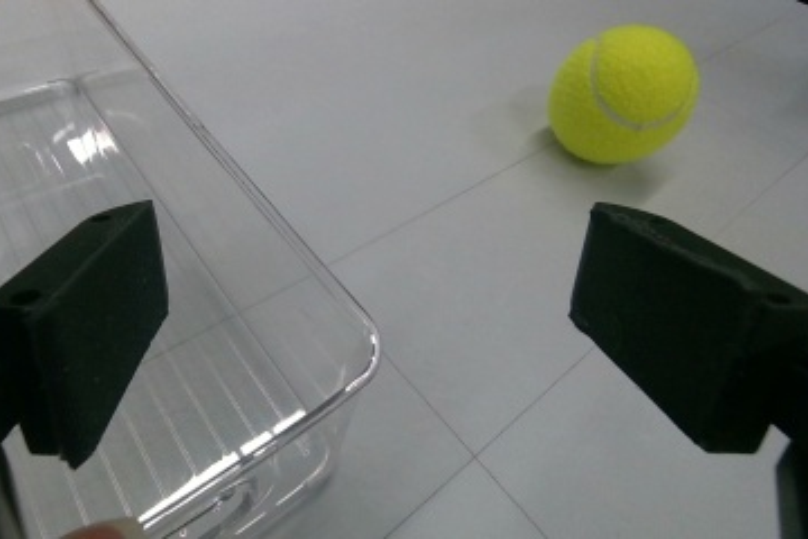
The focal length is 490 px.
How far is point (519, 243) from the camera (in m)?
0.225
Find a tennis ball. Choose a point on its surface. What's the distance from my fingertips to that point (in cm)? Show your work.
Where the fingertips would meet: pixel (360, 248), depth ~ 10.8 cm
Tennis ball: pixel (620, 104), depth ~ 22.6 cm
Ahead = object depth - fingertip depth = 22.6 - 10.8 = 11.8 cm
Right of the fingertips ~ 12.7 cm
Down from the fingertips ~ -7.3 cm
Total distance = sqrt(ahead**2 + right**2 + down**2) = sqrt(11.8**2 + 12.7**2 + (-7.3)**2) = 18.8 cm
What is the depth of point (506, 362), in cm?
18.5
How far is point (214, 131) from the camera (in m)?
0.252
